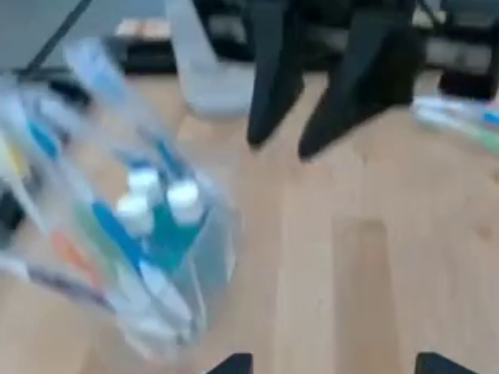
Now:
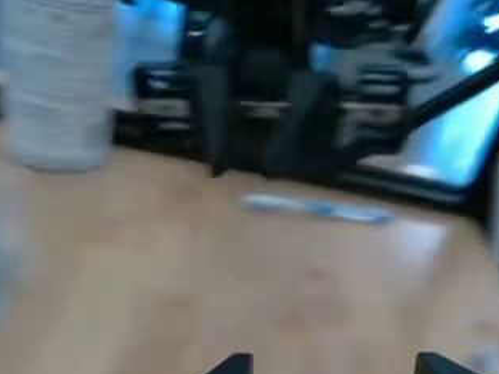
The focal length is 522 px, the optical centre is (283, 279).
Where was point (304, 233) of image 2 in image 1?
[478, 130]
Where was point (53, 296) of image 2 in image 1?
[270, 239]
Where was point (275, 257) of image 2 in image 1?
[454, 163]
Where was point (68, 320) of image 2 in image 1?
[288, 259]
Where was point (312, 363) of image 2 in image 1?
out of view
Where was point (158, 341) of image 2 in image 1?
[365, 267]
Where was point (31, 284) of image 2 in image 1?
[250, 232]
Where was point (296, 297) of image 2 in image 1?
[482, 203]
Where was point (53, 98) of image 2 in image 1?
hidden
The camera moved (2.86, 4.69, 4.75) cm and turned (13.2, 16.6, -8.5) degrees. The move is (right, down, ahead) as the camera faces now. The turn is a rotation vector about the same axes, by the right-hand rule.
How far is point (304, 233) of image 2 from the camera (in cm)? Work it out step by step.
In image 1: (478, 130)
Lens distortion: small
With the camera's turn undone = (478, 130) rotated by (-13.2, -16.6, 8.5) degrees = (324, 276)
Disparity in y = 276 − 233 = 43 px
Pixels from centre = 276 − 279 = -3 px
Depth = (focal length × move down − pixels from centre × move ahead) / disparity = (522 × 4.69 − (-3) × 4.75) / 43 = (2448.18 − (-14.25)) / 43 = 2462.43 / 43 = 57.3 cm
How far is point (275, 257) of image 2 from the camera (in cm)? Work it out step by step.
In image 1: (454, 163)
Lens distortion: small
With the camera's turn undone = (454, 163) rotated by (-13.2, -16.6, 8.5) degrees = (301, 302)
Disparity in y = 302 − 257 = 45 px
Pixels from centre = 302 − 279 = 23 px
Depth = (focal length × move down − pixels from centre × move ahead) / disparity = (522 × 4.69 − 23 × 4.75) / 45 = (2448.18 − 109.25) / 45 = 2338.93 / 45 = 52.0 cm
